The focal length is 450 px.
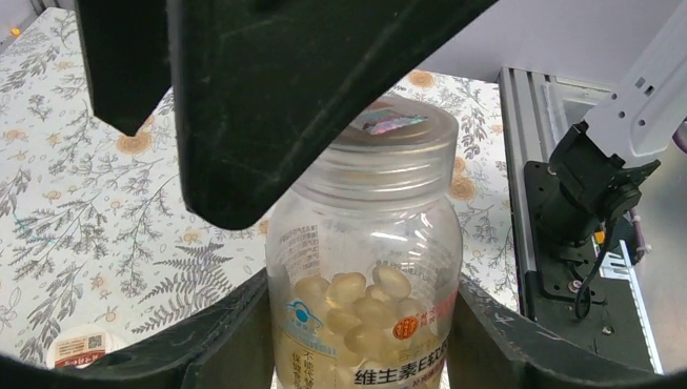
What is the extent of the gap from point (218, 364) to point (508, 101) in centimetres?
67.9

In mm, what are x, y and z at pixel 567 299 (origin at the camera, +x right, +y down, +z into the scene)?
(240, 112, 464)

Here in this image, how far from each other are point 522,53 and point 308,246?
724 mm

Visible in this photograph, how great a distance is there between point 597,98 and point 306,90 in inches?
30.14

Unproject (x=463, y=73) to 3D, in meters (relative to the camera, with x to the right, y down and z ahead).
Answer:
(0.201, -0.202, 0.756)

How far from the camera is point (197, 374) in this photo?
7.2 cm

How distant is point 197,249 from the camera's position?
1.574 ft

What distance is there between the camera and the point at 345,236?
0.094 m

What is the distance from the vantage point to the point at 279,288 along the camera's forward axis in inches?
4.25

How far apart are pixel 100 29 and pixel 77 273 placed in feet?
1.325

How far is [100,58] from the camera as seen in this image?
0.125 m

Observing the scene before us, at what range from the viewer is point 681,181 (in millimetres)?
605

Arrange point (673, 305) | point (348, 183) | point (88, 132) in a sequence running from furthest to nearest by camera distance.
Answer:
point (88, 132) > point (673, 305) > point (348, 183)

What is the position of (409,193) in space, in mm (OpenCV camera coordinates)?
(14, 0, 92)

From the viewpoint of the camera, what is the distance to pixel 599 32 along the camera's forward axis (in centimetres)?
67.1

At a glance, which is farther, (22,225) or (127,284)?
(22,225)

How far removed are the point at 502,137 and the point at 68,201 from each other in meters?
0.545

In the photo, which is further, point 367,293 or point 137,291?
point 137,291

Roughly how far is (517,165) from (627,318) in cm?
22.9

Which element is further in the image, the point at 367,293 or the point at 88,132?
the point at 88,132

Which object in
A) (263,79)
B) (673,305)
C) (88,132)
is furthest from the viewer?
(88,132)

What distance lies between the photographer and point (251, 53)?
0.064 metres

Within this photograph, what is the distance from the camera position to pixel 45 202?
0.503 m
